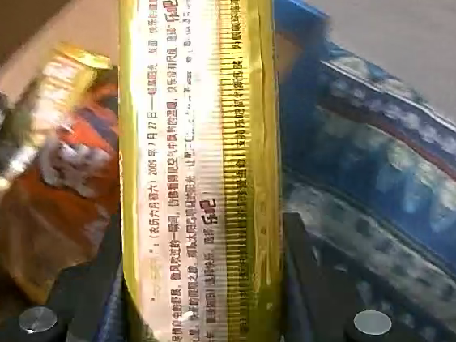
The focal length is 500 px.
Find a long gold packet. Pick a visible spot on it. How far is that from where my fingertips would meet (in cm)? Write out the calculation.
Where the fingertips would meet: at (210, 240), depth ≈ 12.9 cm
Long gold packet: at (197, 52), depth ≈ 9.8 cm
Ahead = object depth − fingertip depth = 9.8 − 12.9 = -3.1 cm
Right of the fingertips ≈ -0.3 cm
Down from the fingertips ≈ -4.6 cm
Total distance = √(ahead² + right² + down²) = √((-3.1)² + (-0.3)² + (-4.6)²) = 5.6 cm
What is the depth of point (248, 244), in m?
0.093
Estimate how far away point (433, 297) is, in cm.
25.8
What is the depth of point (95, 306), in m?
0.081
